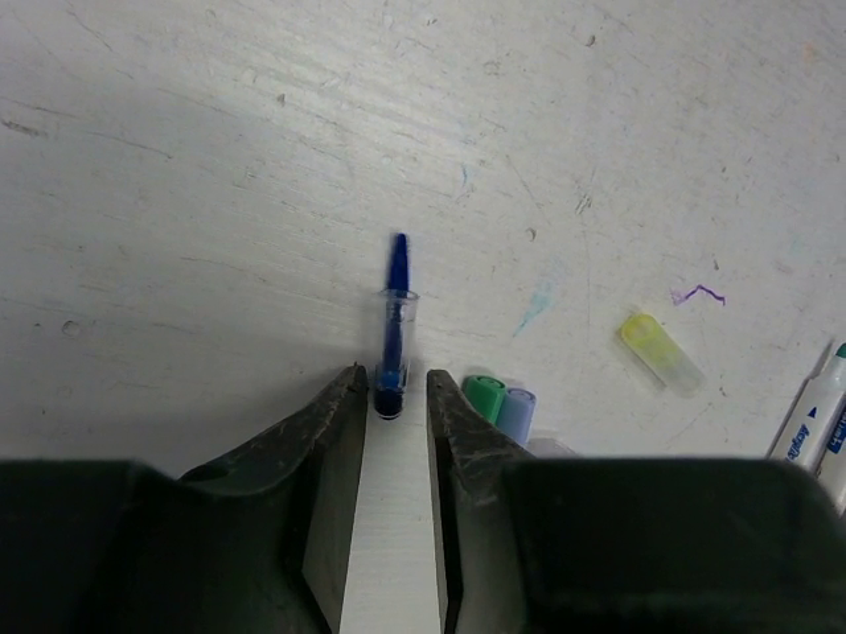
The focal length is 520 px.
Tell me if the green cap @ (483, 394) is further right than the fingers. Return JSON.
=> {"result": true}
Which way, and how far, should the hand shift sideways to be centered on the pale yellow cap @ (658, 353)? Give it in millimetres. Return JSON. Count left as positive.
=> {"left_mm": -91}
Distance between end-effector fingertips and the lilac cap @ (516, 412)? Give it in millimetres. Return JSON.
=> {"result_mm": 43}
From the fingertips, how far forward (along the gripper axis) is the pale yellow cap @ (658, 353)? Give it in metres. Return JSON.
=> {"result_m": 0.024}
